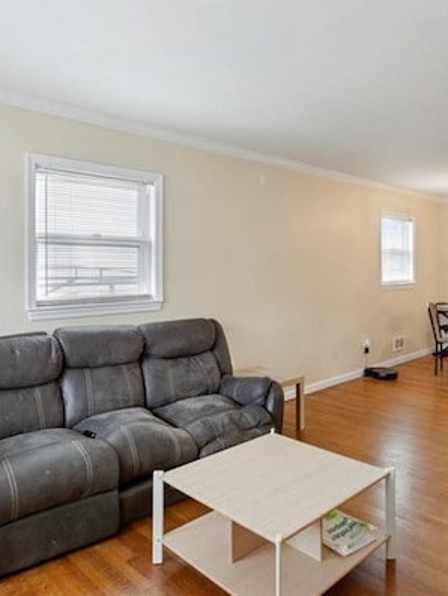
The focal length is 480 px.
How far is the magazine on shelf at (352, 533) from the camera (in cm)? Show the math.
Opposite edges: (321, 533), (377, 533)
True size ≈ 25.6 cm
Size in pixels = 377 - 321 = 56 px
Depth = focal length × true size / size in pixels = 480 × 25.6 / 56 = 219.4 cm
